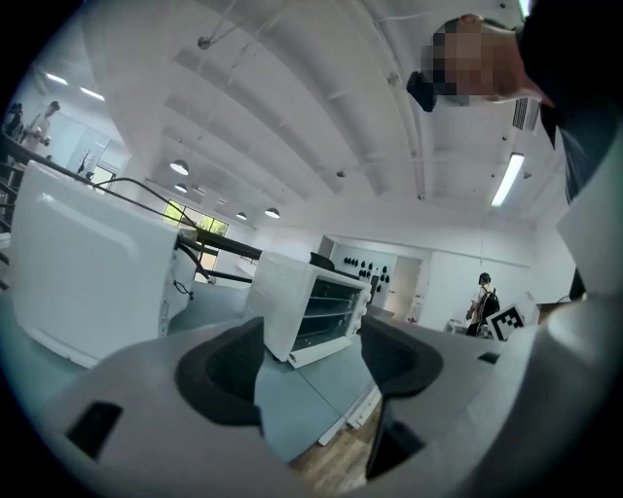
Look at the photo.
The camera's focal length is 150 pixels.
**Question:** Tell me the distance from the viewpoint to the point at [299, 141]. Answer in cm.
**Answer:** 311 cm

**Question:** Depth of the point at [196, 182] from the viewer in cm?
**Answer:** 482 cm

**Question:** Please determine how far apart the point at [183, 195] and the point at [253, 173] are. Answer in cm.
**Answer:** 328 cm

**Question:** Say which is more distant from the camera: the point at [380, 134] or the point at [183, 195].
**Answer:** the point at [183, 195]

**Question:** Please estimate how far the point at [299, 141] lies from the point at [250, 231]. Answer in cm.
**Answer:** 561 cm

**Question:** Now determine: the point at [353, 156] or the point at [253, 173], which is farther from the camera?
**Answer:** the point at [253, 173]

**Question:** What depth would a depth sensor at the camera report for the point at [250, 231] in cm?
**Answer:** 752 cm

